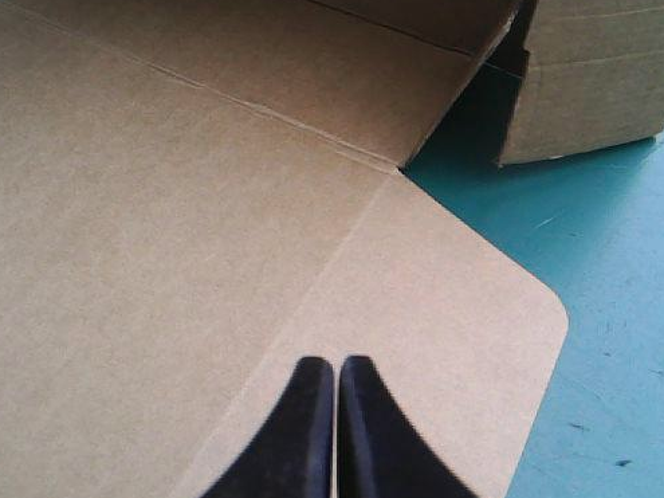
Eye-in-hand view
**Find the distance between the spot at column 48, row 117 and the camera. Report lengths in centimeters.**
34.0cm.

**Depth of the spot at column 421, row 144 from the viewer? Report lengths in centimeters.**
32.5cm.

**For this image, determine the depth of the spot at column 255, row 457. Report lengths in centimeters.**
8.5cm.

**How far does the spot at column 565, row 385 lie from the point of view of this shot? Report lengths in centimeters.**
26.0cm.

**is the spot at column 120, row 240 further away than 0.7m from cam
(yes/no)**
No.

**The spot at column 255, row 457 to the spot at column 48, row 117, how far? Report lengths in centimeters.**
30.4cm.

